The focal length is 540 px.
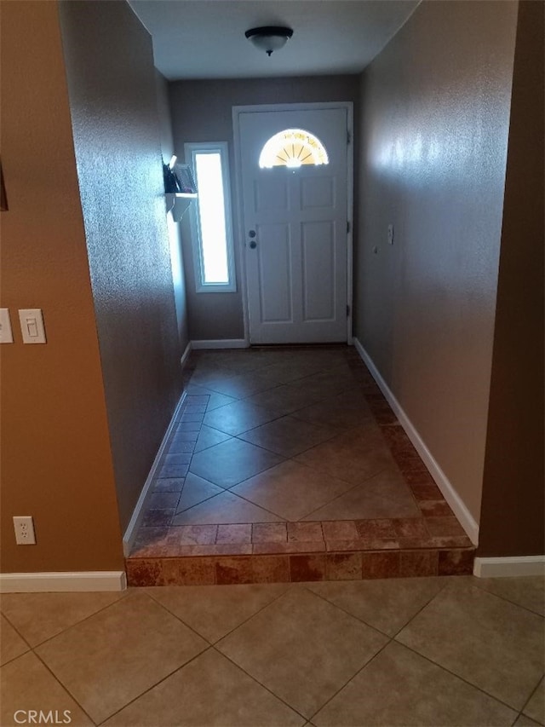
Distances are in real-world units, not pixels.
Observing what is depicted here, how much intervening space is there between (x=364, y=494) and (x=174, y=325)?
1.75 metres

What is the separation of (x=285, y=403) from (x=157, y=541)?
165 cm

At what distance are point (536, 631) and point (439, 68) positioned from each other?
91.9 inches

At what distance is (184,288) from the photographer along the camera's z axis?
16.2ft

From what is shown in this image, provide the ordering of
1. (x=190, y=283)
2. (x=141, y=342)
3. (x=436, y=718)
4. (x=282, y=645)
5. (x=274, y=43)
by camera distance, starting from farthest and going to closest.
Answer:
(x=190, y=283), (x=274, y=43), (x=141, y=342), (x=282, y=645), (x=436, y=718)

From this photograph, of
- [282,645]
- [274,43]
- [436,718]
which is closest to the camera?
[436,718]

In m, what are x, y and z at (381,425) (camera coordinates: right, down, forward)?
(0.67, 0.38, 3.28)

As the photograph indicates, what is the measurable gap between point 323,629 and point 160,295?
2.01m

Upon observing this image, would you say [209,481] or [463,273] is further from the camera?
[209,481]

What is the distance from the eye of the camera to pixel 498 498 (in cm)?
206

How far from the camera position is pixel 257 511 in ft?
8.00

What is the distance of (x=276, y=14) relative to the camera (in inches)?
112

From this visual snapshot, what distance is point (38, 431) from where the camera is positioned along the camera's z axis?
2004mm

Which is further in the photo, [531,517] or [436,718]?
[531,517]

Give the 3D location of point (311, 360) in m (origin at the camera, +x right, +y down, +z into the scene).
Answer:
(0.34, -0.03, 4.68)

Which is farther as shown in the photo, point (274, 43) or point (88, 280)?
point (274, 43)

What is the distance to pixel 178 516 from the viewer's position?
7.97ft

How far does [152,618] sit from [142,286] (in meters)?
1.50

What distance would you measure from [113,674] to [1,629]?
0.52 m

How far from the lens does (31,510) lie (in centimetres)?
209

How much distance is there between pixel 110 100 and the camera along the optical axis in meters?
2.22

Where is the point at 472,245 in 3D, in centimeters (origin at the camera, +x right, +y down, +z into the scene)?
(78, -46, 208)

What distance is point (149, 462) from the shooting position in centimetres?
266
